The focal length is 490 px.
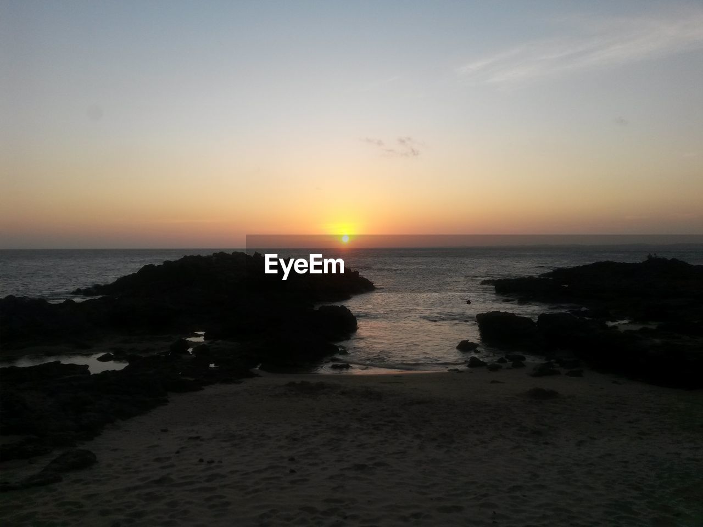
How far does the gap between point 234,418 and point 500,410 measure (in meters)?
7.16

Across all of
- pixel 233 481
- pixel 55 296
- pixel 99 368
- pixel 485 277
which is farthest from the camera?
pixel 485 277

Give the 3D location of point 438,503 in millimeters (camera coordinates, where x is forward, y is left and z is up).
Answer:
(8109, -1429, -3943)

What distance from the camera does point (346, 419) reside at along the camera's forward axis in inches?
506

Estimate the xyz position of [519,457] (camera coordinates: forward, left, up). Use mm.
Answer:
(10188, -3459, -4003)

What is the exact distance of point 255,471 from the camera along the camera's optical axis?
9.33m

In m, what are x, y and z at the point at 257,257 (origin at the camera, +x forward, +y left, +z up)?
(50.66, 9.66, 0.59)

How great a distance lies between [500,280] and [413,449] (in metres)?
48.6

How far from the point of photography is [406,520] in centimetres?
757

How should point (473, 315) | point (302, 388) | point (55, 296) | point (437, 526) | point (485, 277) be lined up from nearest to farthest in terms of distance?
point (437, 526), point (302, 388), point (473, 315), point (55, 296), point (485, 277)

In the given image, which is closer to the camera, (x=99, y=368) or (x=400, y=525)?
(x=400, y=525)

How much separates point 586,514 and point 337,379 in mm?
10785

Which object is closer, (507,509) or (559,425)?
(507,509)

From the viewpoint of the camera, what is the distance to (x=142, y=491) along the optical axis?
8.39 m

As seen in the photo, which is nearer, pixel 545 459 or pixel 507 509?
pixel 507 509

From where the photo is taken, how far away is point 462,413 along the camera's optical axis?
13266mm

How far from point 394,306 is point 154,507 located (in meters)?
35.2

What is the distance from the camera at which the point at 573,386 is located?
16.4 m

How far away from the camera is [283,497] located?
27.1 ft

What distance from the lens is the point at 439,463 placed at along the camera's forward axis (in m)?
9.93

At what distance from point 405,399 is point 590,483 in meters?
6.30

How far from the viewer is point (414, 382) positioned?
17219mm

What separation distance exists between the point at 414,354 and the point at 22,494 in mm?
16962
